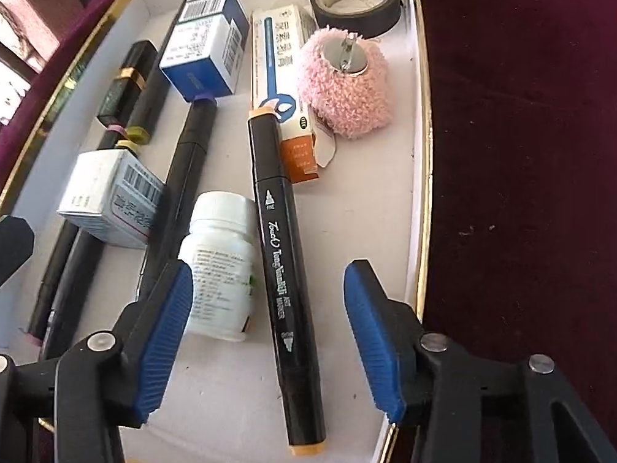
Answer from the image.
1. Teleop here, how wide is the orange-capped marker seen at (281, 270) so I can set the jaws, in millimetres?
15 mm
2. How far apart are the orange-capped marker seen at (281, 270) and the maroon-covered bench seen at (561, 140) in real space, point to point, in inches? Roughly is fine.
6 in
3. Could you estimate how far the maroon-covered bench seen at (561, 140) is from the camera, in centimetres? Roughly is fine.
14 cm
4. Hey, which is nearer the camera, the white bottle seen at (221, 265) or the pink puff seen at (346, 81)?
the white bottle
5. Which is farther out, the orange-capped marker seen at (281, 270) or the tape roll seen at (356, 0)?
the tape roll
